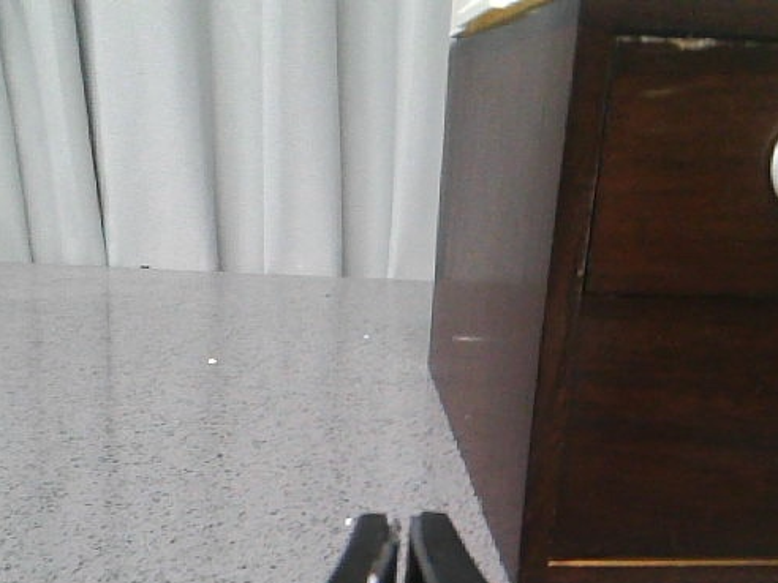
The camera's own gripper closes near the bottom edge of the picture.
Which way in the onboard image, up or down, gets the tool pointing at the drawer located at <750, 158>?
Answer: up
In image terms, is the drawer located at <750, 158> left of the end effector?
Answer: no
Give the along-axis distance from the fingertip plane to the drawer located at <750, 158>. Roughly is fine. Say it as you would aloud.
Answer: sixteen centimetres
